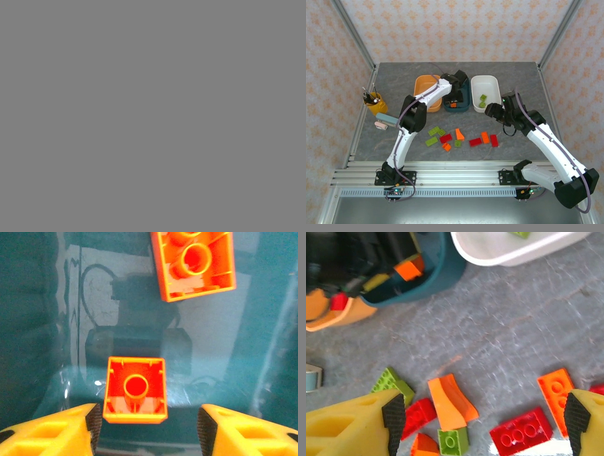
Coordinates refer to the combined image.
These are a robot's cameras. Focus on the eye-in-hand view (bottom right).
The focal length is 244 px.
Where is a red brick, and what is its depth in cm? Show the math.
Pixel: (521, 430)
Edges: (495, 445), (548, 421)
Span in pixels = sqrt((548 - 495)^2 + (445 - 421)^2) = 58 px
Physical span ≈ 6.7 cm
Distance from the camera = focal length * physical span / span in pixels = 244 * 6.7 / 58 = 28.2 cm
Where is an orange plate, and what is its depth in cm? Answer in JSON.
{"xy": [557, 388], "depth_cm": 25.5}
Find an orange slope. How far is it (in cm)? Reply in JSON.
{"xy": [451, 401], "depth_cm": 29.7}
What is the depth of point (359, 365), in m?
0.433
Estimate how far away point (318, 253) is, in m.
0.218
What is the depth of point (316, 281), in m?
0.226
